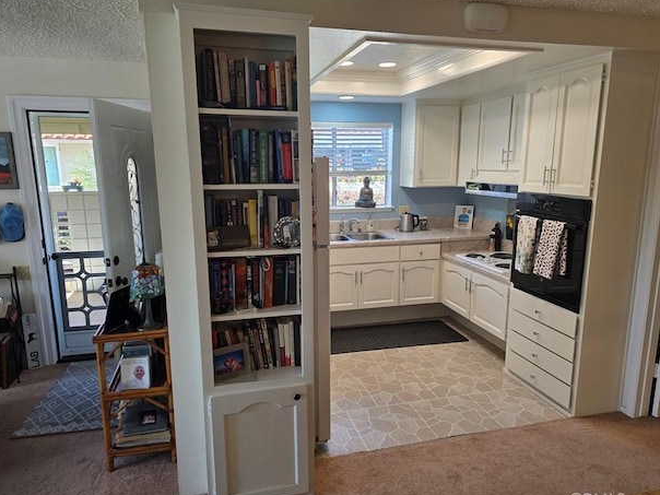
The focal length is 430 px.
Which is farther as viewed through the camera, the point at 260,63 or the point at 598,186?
the point at 598,186

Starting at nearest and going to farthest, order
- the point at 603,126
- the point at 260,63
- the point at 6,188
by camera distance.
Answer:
the point at 260,63 → the point at 603,126 → the point at 6,188

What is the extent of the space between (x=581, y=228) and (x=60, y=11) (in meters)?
3.12

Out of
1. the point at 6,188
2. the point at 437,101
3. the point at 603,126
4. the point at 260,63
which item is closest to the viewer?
the point at 260,63

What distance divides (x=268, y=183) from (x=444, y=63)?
2.03 metres

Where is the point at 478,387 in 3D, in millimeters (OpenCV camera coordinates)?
(1106, 1045, 3184)

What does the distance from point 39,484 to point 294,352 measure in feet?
4.93

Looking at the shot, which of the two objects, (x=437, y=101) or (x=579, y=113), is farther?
(x=437, y=101)

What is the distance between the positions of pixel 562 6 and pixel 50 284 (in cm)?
405

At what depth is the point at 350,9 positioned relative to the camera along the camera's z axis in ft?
6.29

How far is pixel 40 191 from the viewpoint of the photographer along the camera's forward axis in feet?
11.3

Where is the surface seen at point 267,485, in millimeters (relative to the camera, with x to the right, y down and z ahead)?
(-301, 1138, 2034)

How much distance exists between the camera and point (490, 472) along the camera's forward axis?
7.47 feet

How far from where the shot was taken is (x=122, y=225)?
3.09 metres

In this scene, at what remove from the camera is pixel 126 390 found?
7.38 feet

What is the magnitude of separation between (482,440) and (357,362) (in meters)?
1.27

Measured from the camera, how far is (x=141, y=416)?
245 cm

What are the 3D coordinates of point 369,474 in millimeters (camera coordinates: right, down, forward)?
(212, 1211, 2270)

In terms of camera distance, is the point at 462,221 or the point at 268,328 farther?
the point at 462,221

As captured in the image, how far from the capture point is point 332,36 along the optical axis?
2106 millimetres

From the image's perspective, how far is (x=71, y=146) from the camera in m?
3.76

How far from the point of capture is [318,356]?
7.94 feet

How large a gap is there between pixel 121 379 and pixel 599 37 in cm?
311
